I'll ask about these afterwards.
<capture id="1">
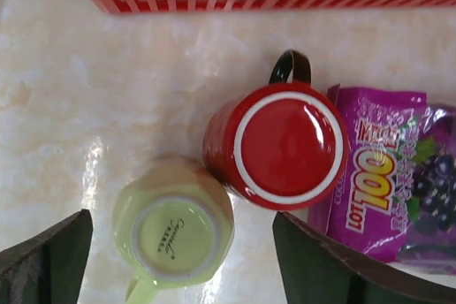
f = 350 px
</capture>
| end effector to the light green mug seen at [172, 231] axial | 0.5in |
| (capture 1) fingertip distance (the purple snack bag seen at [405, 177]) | 7.0in |
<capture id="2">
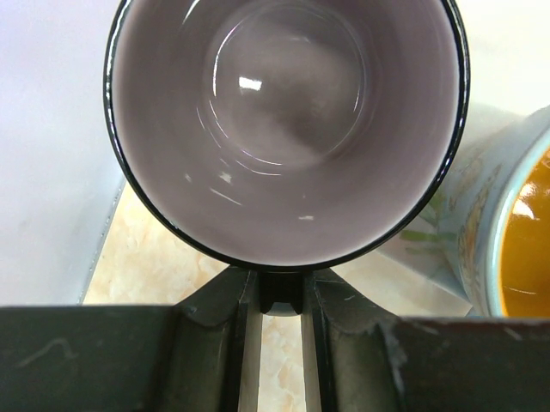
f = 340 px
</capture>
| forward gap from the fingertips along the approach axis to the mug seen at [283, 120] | 1.2in |
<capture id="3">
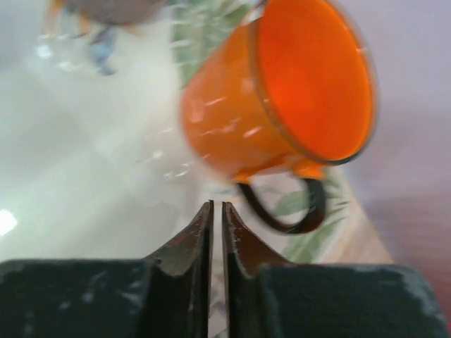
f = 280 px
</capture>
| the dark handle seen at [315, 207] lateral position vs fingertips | Right 1.9in |
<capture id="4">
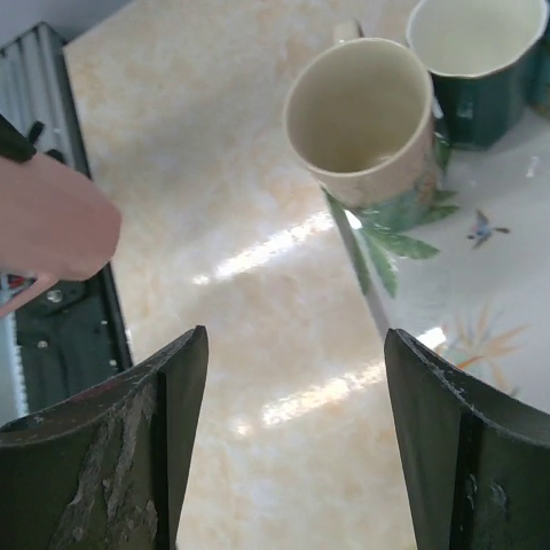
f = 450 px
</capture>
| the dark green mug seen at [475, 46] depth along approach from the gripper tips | 9.2in |
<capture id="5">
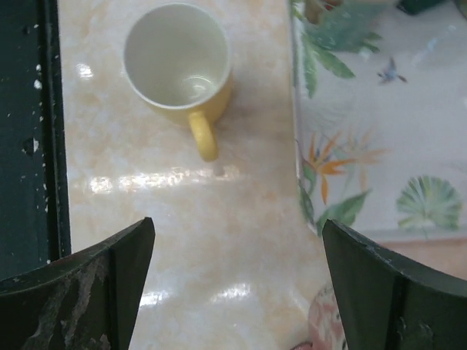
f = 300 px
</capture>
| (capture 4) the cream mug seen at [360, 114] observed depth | 12.9in |
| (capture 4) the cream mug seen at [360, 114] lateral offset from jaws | Right 1.7in |
